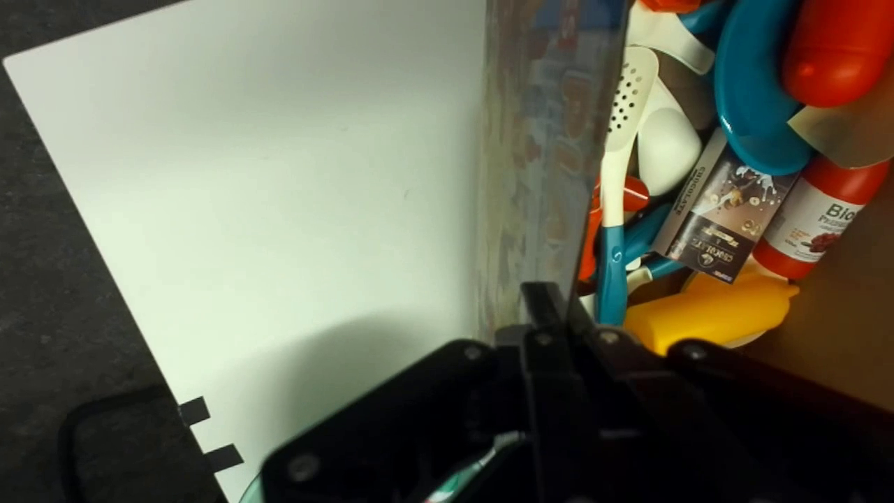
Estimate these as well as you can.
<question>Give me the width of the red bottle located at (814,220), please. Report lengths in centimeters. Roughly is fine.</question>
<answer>Just about 3 cm.</answer>
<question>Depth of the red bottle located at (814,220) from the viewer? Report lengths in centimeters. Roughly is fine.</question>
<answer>Its depth is about 26 cm.</answer>
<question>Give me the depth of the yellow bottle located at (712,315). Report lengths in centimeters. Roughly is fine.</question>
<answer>I'd estimate 28 cm.</answer>
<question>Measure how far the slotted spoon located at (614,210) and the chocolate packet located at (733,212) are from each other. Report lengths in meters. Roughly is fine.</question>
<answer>Close to 0.06 m.</answer>
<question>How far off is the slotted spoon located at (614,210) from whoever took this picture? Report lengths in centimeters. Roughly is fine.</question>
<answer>Somewhere near 28 cm.</answer>
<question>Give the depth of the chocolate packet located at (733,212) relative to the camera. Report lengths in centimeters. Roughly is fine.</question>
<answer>Its depth is about 27 cm.</answer>
